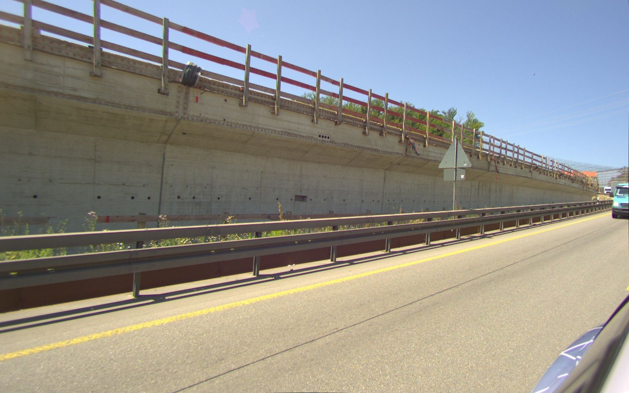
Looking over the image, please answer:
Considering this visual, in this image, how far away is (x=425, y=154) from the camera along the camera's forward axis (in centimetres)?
1592

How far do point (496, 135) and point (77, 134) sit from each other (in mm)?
22617

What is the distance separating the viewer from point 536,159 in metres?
27.7

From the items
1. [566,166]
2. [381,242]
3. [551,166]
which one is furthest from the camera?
[566,166]

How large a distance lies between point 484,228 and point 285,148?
812cm

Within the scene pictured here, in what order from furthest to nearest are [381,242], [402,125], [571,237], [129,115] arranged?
[402,125] > [571,237] > [381,242] > [129,115]

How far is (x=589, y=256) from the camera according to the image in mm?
7756

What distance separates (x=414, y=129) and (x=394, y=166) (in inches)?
72.5

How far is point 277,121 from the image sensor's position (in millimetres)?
10168

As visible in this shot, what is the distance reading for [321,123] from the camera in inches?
447

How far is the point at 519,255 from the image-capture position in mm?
7800

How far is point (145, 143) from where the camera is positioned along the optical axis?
8707mm

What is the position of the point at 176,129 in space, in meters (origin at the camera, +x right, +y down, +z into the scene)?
(-3.55, -1.62, 8.61)

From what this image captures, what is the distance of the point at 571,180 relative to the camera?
3975 cm

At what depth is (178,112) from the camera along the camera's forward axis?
27.0ft

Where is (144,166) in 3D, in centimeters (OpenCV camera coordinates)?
(-444, -67, 873)

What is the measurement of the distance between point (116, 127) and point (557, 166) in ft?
129

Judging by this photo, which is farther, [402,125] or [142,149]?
[402,125]

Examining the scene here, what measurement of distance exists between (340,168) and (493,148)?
43.3ft

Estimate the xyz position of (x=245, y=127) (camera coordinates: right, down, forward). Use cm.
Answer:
(-188, -182, 947)

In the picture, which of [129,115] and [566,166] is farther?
[566,166]

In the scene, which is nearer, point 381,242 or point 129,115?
point 129,115

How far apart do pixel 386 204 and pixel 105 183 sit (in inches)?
456
